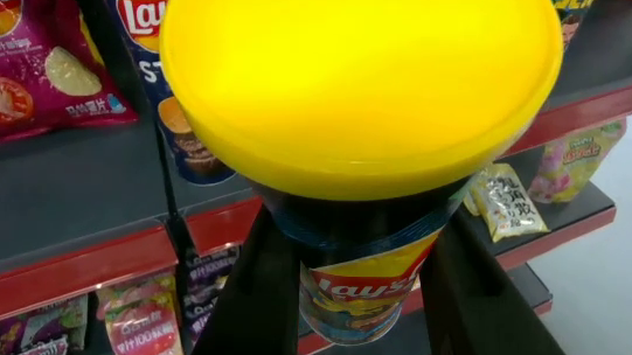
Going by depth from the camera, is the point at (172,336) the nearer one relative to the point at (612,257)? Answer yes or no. yes
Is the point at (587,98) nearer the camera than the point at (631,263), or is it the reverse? Going with the point at (587,98).
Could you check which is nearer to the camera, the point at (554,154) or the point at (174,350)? The point at (174,350) is closest.
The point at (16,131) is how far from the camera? It's 413 mm away.
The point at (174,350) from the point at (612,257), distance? Best guess: 1460 mm.
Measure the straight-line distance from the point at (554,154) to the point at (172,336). ~815 mm
